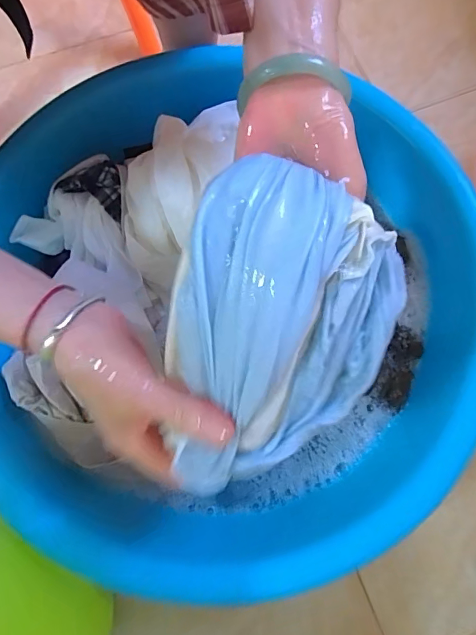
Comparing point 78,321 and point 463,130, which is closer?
point 78,321

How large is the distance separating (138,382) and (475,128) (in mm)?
604

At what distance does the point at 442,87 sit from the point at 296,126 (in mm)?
501

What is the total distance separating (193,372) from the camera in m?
0.24

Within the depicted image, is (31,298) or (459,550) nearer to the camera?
(31,298)

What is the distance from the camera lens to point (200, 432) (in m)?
0.24

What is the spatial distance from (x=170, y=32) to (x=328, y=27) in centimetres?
27.7

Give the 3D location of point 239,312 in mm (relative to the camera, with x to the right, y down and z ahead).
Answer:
(1, -4, 208)

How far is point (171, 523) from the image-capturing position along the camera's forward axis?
16.21 inches

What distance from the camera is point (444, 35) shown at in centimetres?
59.1

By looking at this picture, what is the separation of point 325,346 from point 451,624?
0.44 m

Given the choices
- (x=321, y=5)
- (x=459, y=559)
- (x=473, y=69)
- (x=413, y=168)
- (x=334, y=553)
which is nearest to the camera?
(x=321, y=5)

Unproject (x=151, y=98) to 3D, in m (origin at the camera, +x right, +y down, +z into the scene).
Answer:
(-0.087, -0.226, 0.420)

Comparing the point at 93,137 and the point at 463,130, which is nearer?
the point at 93,137

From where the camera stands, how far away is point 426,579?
481mm

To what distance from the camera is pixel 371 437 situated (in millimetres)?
437

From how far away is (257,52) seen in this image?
0.782 feet

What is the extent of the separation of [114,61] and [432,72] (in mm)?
477

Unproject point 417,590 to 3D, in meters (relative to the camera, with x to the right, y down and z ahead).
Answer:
(0.194, 0.287, 0.479)

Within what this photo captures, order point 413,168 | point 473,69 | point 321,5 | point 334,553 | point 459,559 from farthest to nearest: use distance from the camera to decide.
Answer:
point 473,69
point 459,559
point 413,168
point 334,553
point 321,5

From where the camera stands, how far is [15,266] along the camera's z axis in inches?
11.15

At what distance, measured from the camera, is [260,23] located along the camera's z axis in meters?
0.24
